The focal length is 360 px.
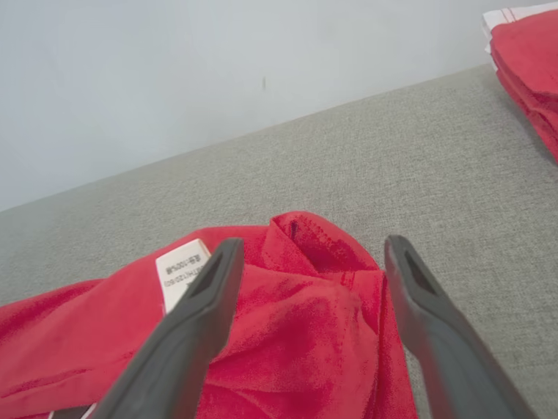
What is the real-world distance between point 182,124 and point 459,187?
465 mm

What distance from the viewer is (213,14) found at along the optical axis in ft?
1.542

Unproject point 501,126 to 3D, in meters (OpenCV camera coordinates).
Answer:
(0.138, -0.052, 0.212)

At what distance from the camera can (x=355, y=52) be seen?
463mm

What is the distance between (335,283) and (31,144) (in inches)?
26.05

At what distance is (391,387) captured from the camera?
122 millimetres

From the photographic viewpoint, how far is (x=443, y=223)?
0.170 m

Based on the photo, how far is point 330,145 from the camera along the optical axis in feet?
0.925

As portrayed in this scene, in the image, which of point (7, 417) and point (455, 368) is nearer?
point (455, 368)

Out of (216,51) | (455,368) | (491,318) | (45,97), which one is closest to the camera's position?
(455,368)

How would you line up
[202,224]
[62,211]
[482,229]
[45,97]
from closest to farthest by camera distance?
[482,229] → [202,224] → [62,211] → [45,97]

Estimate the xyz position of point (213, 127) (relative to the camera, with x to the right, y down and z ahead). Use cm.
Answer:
(-9.4, -12.1, 56.1)

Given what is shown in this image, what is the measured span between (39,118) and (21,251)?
0.327 meters

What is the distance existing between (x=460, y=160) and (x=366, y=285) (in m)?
0.106

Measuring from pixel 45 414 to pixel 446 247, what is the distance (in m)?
0.213

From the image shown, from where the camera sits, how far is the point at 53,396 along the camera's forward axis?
176 mm

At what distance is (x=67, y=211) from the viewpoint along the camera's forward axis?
1.314 ft

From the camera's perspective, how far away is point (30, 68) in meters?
0.559

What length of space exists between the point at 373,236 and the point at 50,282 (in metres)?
0.244

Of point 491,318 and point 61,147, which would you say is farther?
point 61,147

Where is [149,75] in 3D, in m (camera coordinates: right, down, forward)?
(-0.174, -0.182, 0.532)

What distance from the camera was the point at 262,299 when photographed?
14.1cm

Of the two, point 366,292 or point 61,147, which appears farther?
point 61,147
